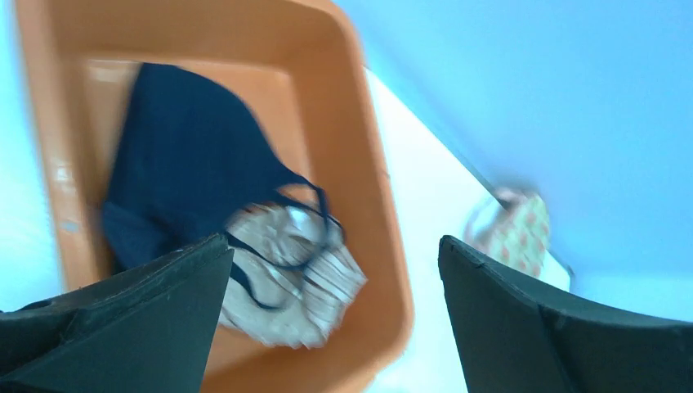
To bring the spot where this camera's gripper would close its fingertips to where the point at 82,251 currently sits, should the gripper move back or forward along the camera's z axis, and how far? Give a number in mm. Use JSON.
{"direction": "forward", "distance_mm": 61}

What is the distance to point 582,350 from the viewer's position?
0.06 metres

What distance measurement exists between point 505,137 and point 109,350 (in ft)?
2.10

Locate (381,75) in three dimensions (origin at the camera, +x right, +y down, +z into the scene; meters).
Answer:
(0.058, -0.198, 0.561)

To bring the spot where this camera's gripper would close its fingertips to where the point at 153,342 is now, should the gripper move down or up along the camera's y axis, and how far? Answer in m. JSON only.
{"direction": "down", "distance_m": 0.020}

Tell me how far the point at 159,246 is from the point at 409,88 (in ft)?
1.50

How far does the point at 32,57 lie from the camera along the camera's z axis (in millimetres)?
208

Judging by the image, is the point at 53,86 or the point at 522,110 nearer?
the point at 53,86

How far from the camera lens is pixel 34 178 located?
0.28 m

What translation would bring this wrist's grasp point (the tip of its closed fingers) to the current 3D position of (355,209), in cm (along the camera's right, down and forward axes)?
(1.7, -0.8, 25.2)

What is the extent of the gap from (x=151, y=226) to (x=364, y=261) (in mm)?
219

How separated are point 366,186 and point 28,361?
34.3cm

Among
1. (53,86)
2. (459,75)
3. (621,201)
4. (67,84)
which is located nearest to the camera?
(53,86)

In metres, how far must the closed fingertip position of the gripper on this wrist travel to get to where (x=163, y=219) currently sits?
0.19

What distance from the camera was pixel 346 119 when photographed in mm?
394

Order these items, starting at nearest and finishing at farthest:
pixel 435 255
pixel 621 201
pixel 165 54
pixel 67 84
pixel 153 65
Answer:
pixel 67 84 → pixel 153 65 → pixel 165 54 → pixel 435 255 → pixel 621 201

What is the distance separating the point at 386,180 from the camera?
38.0 cm

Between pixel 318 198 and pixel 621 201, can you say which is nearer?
pixel 318 198

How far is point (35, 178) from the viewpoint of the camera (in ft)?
0.93

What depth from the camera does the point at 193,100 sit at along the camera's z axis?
1.043 ft

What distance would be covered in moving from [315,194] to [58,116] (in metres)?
0.23

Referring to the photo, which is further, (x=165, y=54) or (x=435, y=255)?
(x=435, y=255)

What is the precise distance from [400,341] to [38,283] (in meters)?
0.32

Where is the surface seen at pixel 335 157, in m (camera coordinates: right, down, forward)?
(-0.011, -0.050, 0.412)

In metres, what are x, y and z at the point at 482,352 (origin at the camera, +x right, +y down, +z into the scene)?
(0.039, 0.043, 0.100)

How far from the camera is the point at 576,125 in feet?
1.74

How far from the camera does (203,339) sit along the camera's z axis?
0.12m
